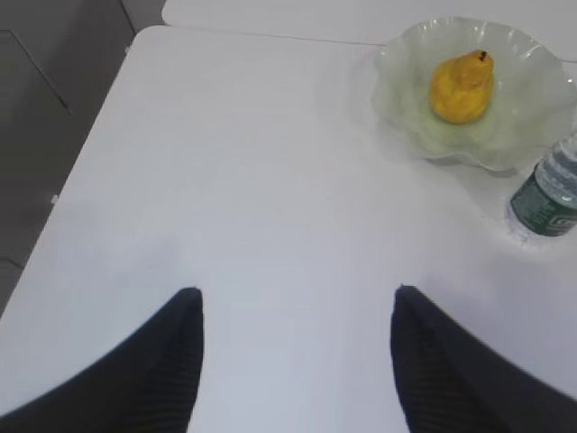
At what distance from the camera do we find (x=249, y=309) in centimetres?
41.7

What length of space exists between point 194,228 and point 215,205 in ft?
0.111

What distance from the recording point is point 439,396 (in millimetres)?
87

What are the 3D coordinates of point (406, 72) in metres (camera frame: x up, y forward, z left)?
(0.155, 0.530, -0.140)

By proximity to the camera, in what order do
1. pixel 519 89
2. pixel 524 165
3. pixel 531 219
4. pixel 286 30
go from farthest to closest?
pixel 286 30, pixel 519 89, pixel 524 165, pixel 531 219

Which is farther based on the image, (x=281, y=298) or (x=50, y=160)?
(x=50, y=160)

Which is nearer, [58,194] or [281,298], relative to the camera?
[281,298]

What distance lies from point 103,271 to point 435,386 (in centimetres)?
41.5

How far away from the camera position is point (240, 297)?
1.391ft

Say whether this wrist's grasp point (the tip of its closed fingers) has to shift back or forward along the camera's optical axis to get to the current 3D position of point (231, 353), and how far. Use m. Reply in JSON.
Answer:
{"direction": "forward", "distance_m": 0.278}

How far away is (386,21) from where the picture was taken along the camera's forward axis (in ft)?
2.000

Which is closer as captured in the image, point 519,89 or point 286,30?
point 519,89

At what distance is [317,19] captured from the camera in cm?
61.7

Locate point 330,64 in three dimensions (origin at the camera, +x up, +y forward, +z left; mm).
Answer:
(179, 576, -54)

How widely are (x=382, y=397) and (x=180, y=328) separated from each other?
327mm

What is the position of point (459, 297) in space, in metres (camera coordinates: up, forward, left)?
(-0.089, 0.418, -0.160)

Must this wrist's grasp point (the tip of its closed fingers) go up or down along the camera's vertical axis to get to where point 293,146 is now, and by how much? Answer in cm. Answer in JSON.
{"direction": "up", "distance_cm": 9.7}

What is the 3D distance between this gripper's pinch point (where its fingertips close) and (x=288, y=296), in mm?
308

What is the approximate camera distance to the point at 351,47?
0.588 meters

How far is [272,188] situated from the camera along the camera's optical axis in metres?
0.485

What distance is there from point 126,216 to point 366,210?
0.834 ft

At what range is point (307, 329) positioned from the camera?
406 millimetres

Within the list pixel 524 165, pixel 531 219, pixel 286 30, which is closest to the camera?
pixel 531 219

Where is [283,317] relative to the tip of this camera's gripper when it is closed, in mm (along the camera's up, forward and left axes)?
(-75, 292, 7)

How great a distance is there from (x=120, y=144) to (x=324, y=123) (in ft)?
0.789

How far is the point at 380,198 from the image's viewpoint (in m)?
0.475

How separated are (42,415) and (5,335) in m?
0.429
